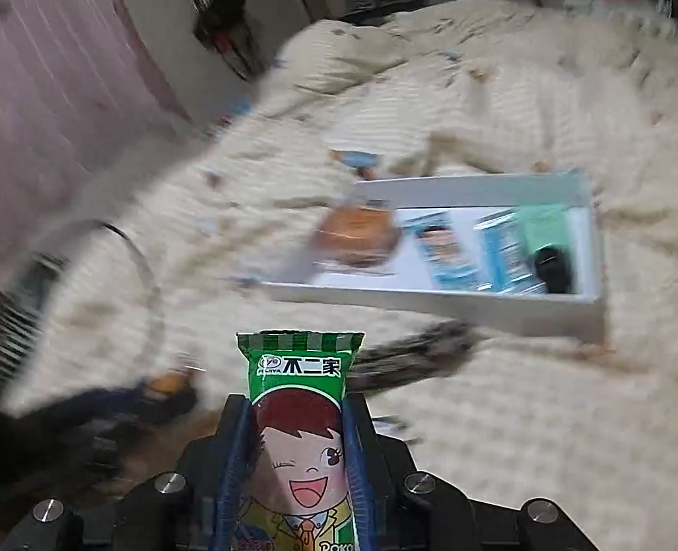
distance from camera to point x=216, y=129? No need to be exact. approx. 1.38 meters
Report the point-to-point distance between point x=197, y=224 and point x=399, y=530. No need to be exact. approx. 0.53 meters
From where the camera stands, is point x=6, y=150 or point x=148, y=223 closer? point x=148, y=223
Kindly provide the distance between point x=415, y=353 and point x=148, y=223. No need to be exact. approx. 0.52 meters
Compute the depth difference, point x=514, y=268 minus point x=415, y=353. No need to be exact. approx. 0.05 meters
